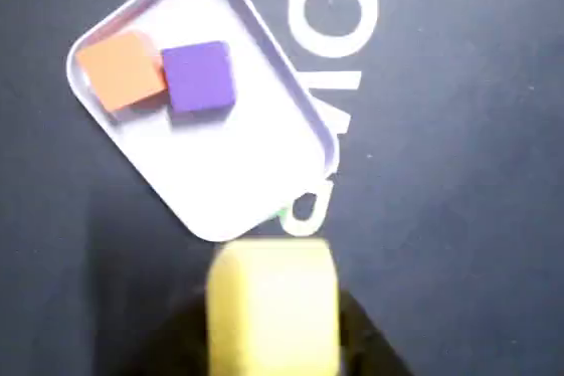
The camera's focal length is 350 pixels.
Relative to the camera, the shallow pale lavender-white rectangular tray located at (265, 102) sits at a depth of 16.9 cm.
Edge to edge, the shallow pale lavender-white rectangular tray located at (265, 102) spans 11.5 cm.
